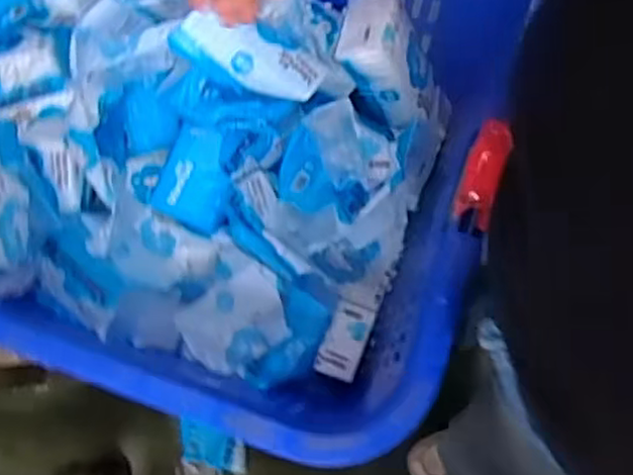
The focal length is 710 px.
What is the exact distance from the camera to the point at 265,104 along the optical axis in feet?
2.396

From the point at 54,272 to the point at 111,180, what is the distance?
10.8cm

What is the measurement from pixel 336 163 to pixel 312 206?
0.066 m

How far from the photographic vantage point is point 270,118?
74.0cm

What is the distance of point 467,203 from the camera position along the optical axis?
21.61 inches

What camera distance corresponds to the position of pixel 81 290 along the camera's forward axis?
672mm

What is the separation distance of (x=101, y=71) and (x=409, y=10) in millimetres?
335

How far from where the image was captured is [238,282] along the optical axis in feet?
2.394

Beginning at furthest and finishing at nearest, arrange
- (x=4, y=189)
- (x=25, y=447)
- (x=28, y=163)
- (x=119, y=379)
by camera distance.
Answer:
(x=25, y=447), (x=28, y=163), (x=4, y=189), (x=119, y=379)

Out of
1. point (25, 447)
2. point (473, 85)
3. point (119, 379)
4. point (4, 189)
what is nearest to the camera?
point (119, 379)

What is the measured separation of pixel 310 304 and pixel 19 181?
0.298 m

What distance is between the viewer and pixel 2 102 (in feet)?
2.632

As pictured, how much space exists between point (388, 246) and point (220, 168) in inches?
7.74

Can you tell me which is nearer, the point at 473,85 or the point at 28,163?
the point at 28,163

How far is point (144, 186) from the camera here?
2.701 ft

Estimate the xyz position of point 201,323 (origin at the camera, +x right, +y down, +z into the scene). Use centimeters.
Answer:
(-12.2, 9.2, 75.2)

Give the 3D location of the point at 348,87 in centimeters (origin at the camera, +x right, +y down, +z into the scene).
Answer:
(3.6, -16.6, 78.4)

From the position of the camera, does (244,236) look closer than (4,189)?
No

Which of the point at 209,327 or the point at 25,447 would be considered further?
the point at 25,447

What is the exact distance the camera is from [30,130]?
0.768 meters

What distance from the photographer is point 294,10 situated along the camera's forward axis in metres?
0.744

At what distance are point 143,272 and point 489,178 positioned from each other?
36.2 cm

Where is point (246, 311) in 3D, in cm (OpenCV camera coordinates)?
(-7.1, 7.6, 72.3)
